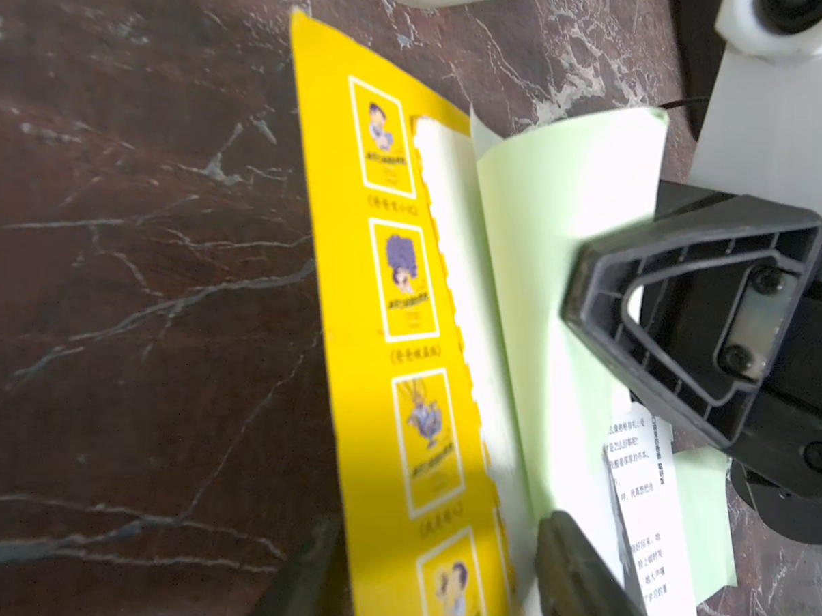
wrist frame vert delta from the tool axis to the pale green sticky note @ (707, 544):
down: 17.1 cm
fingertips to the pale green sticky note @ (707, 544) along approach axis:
11.2 cm
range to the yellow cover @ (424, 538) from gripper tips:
1.8 cm
